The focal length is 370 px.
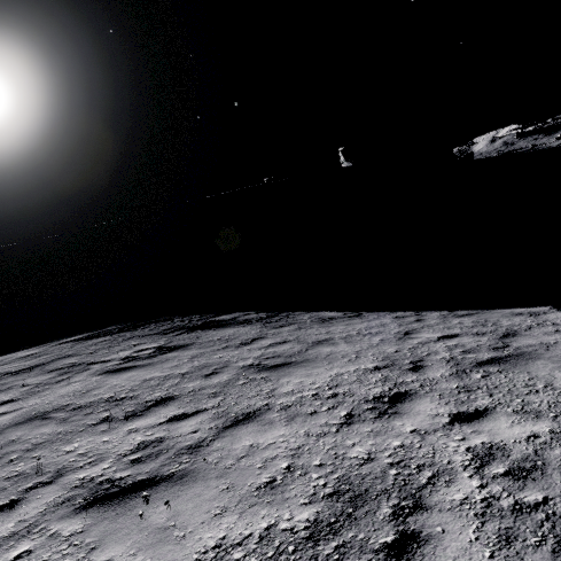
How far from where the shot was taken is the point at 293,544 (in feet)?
9.24

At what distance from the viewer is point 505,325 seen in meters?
8.63

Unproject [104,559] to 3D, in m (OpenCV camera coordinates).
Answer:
(-1.41, 2.26, 3.01)

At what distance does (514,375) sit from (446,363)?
46.2 inches

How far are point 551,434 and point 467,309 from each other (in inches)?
306

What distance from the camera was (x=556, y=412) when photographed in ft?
13.8

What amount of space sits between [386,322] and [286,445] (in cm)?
688

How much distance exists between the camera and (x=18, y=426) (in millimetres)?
6548

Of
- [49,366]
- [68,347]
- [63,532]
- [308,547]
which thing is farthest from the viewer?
[68,347]

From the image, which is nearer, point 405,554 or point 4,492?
point 405,554

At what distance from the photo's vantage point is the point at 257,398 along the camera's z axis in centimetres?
618

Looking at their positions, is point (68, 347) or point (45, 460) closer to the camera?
point (45, 460)

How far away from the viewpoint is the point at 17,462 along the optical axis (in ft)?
17.1

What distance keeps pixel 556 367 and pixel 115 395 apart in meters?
7.90

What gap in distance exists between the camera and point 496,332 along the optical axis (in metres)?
8.15

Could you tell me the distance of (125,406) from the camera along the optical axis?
266 inches

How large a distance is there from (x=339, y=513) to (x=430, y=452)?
130 cm

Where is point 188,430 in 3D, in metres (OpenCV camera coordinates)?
(-1.30, 2.19, 5.32)

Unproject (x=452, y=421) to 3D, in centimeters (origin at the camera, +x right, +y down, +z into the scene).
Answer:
(209, 173, 437)

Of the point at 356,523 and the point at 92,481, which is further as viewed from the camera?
the point at 92,481

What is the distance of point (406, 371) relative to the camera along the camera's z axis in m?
6.40

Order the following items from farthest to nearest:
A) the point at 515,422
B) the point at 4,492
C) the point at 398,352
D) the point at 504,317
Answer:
the point at 504,317, the point at 398,352, the point at 4,492, the point at 515,422

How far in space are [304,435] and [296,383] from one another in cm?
205
